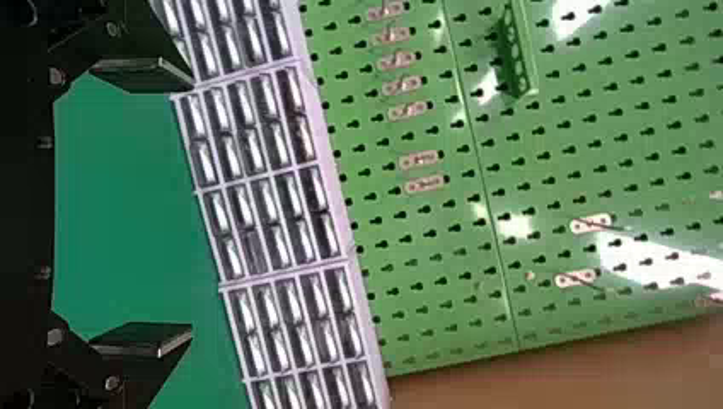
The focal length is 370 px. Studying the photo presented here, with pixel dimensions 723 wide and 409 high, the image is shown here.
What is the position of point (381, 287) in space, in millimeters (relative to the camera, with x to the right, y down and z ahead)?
(36, 162, 756)

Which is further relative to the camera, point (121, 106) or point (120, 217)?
point (121, 106)

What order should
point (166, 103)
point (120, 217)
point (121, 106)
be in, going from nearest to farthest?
point (120, 217), point (121, 106), point (166, 103)

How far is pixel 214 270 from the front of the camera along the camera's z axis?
0.609m

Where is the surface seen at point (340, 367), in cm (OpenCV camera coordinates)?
(-3.8, 26.3, 60.6)

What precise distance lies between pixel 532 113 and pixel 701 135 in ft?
1.037

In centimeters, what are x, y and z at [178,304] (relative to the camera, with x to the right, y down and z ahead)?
(-25.9, 13.5, 51.3)

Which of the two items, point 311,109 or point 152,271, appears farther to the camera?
point 311,109

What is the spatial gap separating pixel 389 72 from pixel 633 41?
0.464 m

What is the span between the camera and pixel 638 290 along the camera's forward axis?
715 millimetres

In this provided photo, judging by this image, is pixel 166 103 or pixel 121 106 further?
pixel 166 103

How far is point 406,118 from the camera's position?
73.0cm

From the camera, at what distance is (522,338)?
0.739m

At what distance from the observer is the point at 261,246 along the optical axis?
2.001 feet

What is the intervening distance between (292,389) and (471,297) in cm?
38.4

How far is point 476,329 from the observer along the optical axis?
2.448ft

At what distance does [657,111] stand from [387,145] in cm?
51.7

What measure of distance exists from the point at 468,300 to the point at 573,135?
385 millimetres

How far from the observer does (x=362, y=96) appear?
735 millimetres

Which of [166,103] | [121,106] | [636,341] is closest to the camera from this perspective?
[121,106]

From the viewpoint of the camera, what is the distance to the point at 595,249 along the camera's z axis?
72.1 cm

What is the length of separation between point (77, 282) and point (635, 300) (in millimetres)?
906

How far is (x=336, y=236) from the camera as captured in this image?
600 mm
